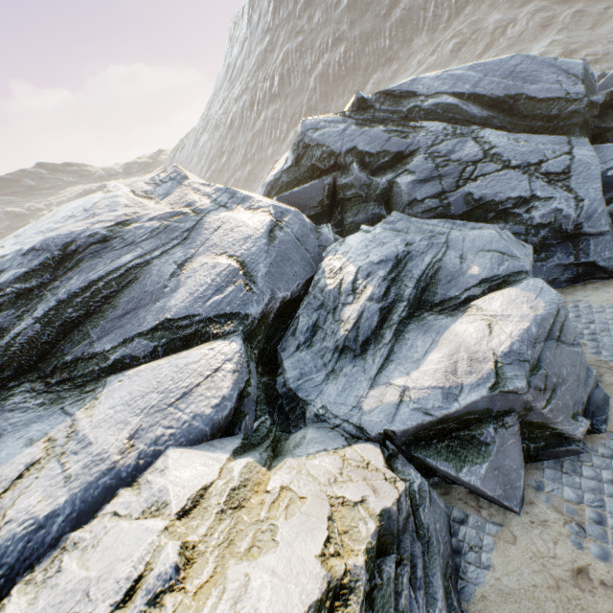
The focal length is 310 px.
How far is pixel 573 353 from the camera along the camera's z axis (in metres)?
5.69

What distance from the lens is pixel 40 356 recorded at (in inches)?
305

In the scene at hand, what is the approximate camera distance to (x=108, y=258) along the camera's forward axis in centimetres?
903

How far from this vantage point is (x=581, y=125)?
1142 centimetres

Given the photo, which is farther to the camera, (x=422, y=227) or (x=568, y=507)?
(x=422, y=227)

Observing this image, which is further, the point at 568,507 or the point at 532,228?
the point at 532,228

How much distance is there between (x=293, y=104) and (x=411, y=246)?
79.2 metres

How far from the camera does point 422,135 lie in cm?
1203

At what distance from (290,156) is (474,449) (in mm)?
14730

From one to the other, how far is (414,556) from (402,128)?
13682 millimetres

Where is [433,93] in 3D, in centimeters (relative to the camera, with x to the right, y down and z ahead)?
(539, -906, 1302)

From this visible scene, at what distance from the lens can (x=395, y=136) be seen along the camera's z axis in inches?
484

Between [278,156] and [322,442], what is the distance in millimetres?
74933

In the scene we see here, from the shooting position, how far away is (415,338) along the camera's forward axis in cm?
649

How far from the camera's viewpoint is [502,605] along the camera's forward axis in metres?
4.20

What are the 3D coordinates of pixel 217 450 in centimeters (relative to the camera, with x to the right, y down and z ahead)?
(-134, 219, 465)

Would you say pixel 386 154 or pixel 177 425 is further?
pixel 386 154

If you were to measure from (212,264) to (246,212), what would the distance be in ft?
7.94

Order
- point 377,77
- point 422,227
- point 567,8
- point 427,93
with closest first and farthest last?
point 422,227
point 427,93
point 567,8
point 377,77

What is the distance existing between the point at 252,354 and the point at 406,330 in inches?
136

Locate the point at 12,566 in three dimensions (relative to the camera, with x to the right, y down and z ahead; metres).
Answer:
(-3.72, 3.30, 3.89)

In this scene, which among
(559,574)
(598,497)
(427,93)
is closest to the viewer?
(559,574)

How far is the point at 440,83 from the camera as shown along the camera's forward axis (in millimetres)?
13188
